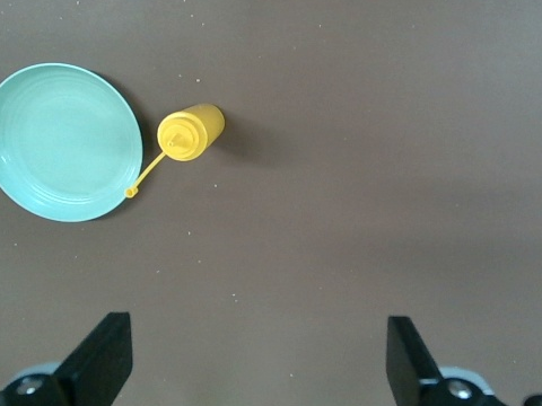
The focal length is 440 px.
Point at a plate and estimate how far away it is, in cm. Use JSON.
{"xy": [61, 144], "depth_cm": 55.4}
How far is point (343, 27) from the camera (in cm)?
53.1
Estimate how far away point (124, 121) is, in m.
0.54
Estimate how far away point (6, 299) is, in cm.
60.6
